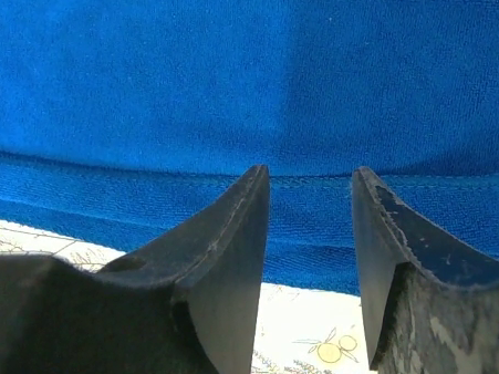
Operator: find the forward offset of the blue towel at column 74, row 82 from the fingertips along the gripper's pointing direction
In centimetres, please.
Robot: 7.8 cm
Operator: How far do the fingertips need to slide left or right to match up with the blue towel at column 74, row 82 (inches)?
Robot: 4.5 in to the left
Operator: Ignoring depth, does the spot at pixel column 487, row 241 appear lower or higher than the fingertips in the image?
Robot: lower
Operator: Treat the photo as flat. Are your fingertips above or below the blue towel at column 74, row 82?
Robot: below
